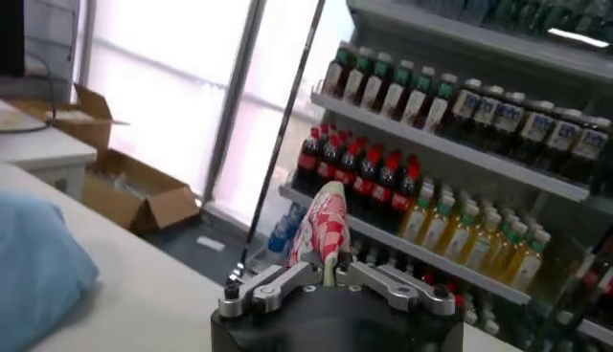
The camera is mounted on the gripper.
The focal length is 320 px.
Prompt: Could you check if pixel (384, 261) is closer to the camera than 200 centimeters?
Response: yes

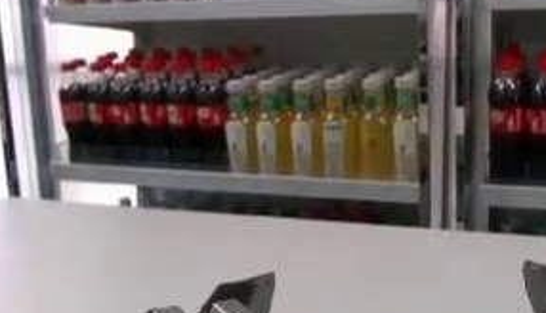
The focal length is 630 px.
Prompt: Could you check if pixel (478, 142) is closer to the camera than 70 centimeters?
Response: no

